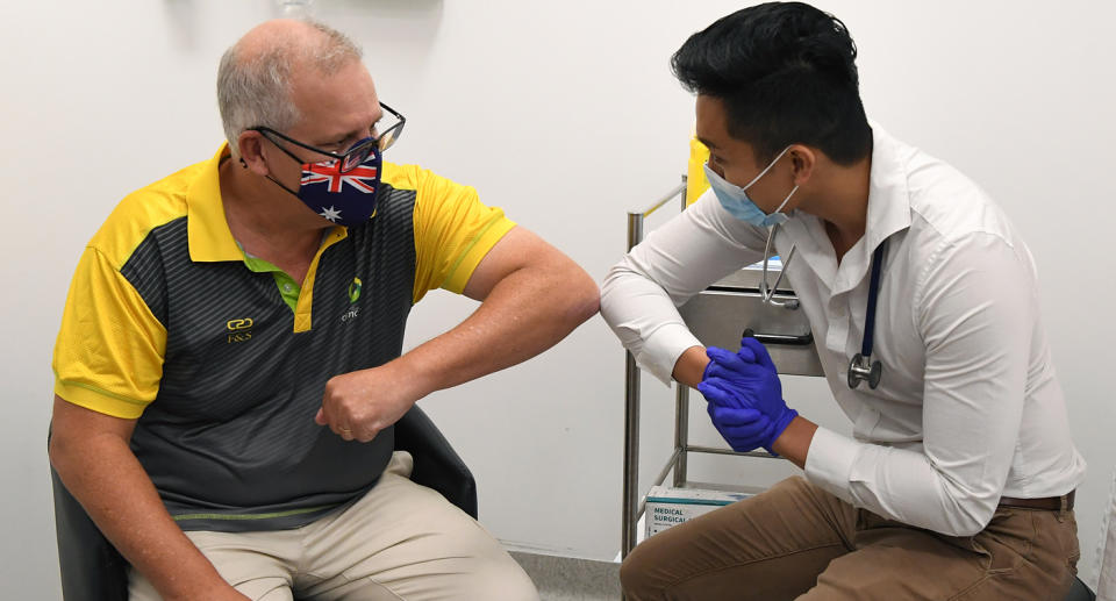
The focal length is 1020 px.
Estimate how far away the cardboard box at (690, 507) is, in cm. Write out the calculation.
Edges: (644, 536), (752, 493)
True size ≈ 22.3 cm
Apparent size = √((752 - 644)² + (536 - 493)²) = 116 px
Distance = focal length · true size / apparent size = 1020 · 22.3 / 116 = 196.1 cm
